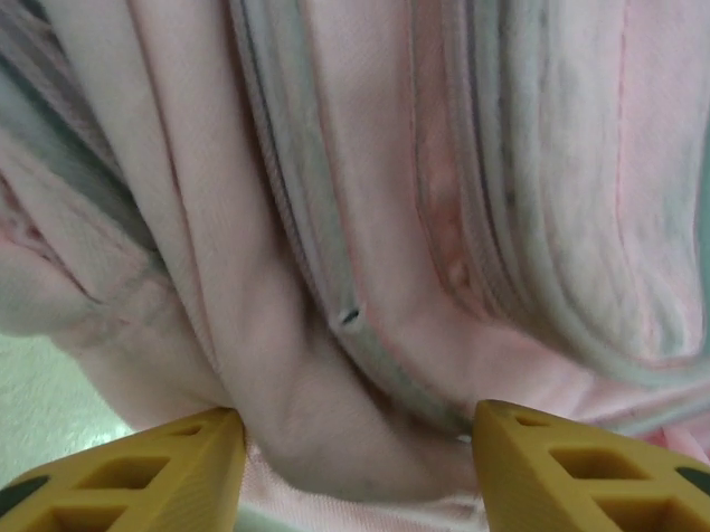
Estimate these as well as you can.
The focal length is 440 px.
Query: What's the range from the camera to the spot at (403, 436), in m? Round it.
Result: 0.09 meters
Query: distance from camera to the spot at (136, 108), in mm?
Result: 67 millimeters
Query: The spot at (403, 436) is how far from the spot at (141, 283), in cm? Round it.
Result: 6 centimeters
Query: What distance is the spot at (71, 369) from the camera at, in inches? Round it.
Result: 5 inches
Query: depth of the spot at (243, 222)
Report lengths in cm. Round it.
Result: 7 centimeters
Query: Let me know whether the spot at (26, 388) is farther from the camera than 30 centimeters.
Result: No
